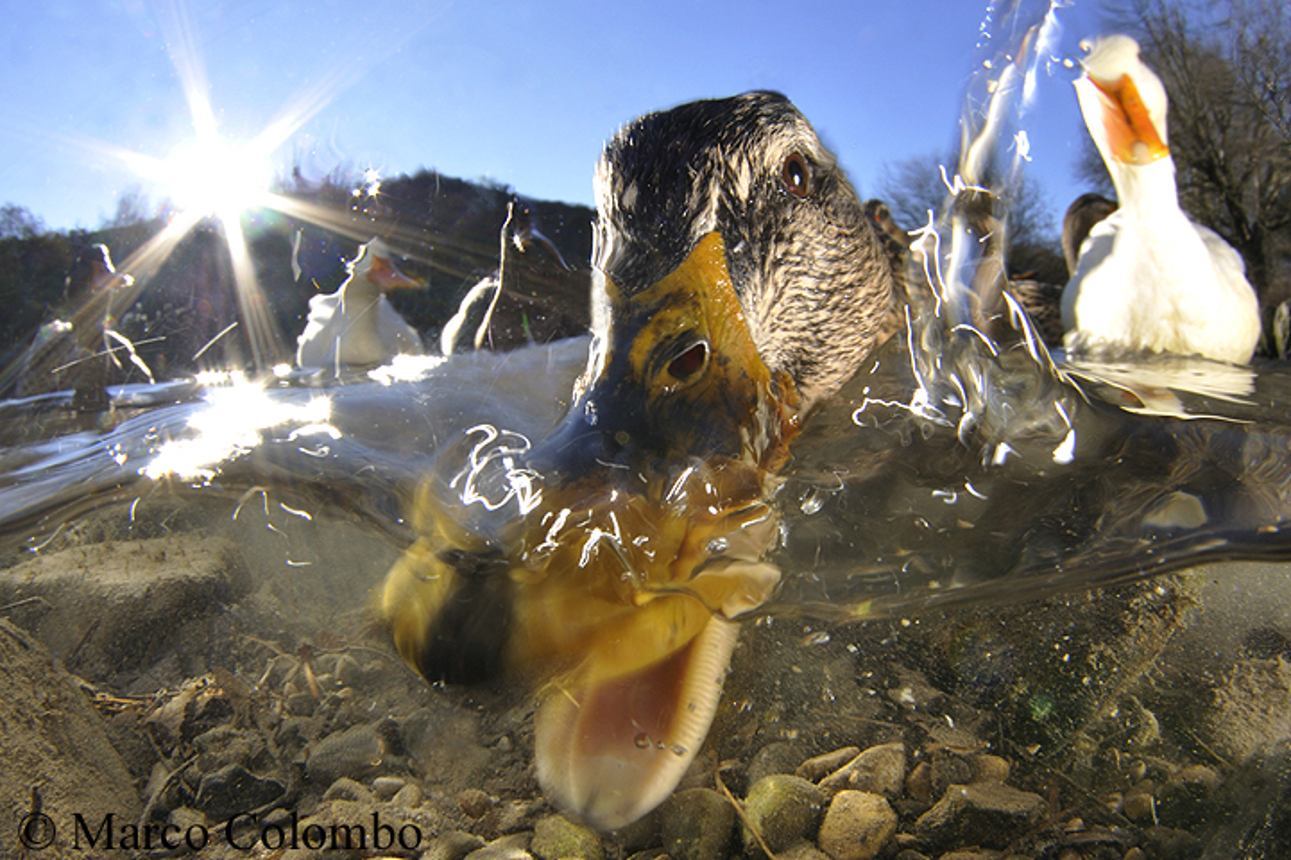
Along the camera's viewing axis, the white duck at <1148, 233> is 77 centimeters out.
